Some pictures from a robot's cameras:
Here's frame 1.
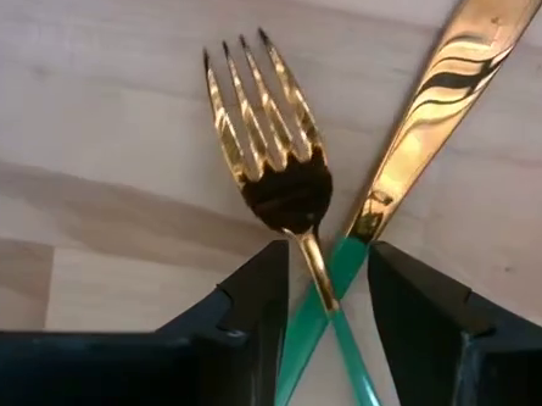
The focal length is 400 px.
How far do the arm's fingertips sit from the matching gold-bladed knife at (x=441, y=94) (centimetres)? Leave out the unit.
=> 6
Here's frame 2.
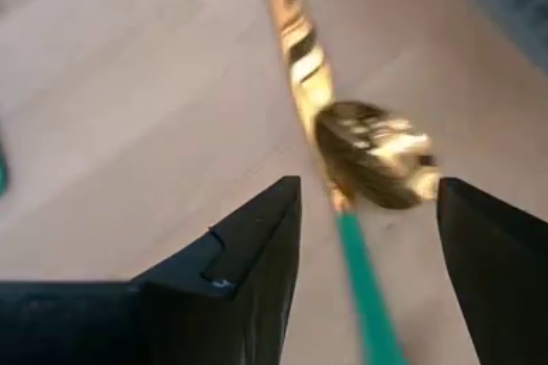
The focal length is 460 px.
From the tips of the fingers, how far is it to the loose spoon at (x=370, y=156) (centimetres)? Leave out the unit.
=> 9
